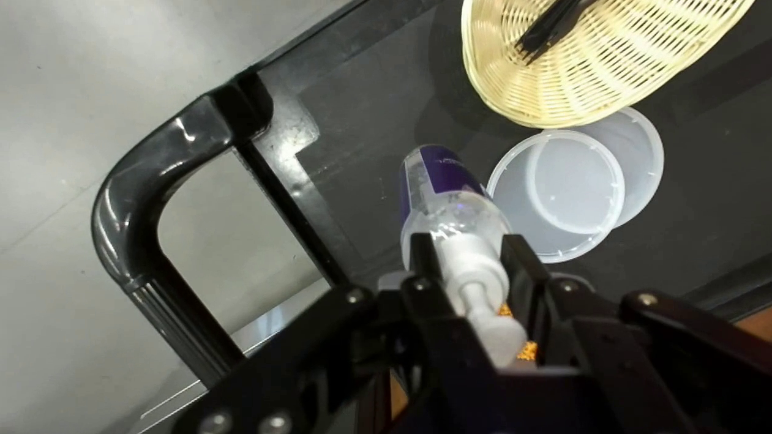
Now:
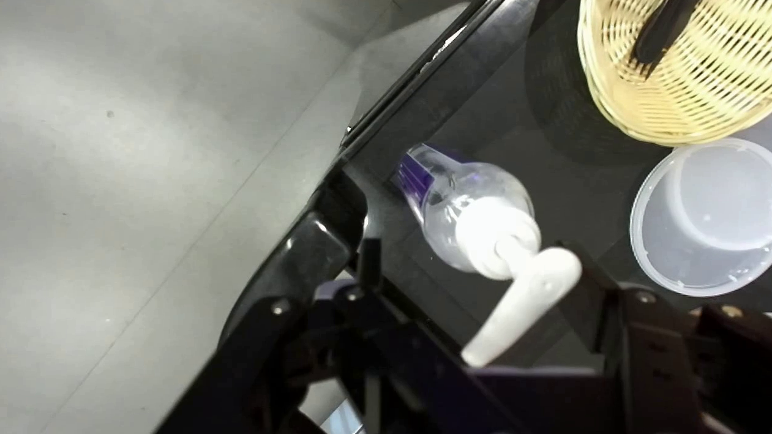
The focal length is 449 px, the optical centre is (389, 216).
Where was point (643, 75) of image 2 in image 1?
[525, 61]
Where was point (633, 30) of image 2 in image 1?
[529, 20]
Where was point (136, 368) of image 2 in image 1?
[83, 233]
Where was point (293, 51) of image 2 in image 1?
out of view
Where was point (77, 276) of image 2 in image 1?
[41, 132]
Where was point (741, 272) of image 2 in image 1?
[567, 250]
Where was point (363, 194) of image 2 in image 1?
[271, 97]
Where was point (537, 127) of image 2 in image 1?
[432, 83]
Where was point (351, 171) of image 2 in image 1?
[263, 75]
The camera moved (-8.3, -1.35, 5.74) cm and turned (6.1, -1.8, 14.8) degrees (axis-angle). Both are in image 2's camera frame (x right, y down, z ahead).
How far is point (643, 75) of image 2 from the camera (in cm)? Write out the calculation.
Same point in image 1: (525, 61)
Lens distortion: small
Without the rotation = (525, 61) rotated by (-6.1, 1.8, -14.8) degrees = (498, 81)
Disparity in x = 498 - 643 = -145 px
Pixels from centre = 498 - 389 = 109 px
Depth = (focal length * move right - pixels from centre * move ahead) / disparity = (449 * (-8.3) - 109 * 5.74) / (-145) = (-3726.7 - 625.66) / (-145) = -4352.36 / (-145) = 30.0 cm
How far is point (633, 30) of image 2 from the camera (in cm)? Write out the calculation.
Same point in image 1: (529, 20)
Lens distortion: small
Without the rotation = (529, 20) rotated by (-6.1, 1.8, -14.8) degrees = (491, 43)
Disparity in x = 491 - 633 = -142 px
Pixels from centre = 491 - 389 = 102 px
Depth = (focal length * move right - pixels from centre * move ahead) / disparity = (449 * (-8.3) - 102 * 5.74) / (-142) = (-3726.7 - 585.48) / (-142) = -4312.18 / (-142) = 30.4 cm
